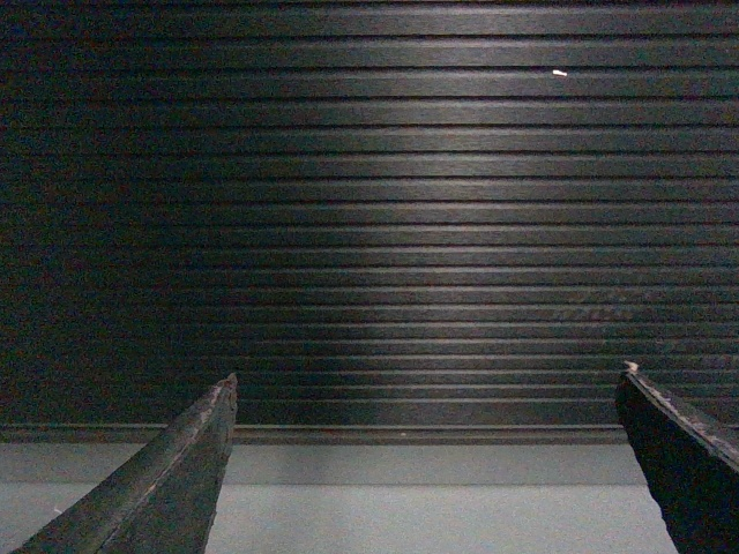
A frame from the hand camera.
How far does the camera sit from the spot at x=591, y=52? 359 mm
How far does the camera sit from the spot at x=703, y=74? 365 mm
How far does the camera sit from the spot at x=413, y=22? 352 mm
How far does the camera sit from the spot at x=206, y=344? 489 mm
How far does the camera sit from the spot at x=472, y=182? 408 mm
How far does the camera sit from the spot at x=489, y=207? 418 mm
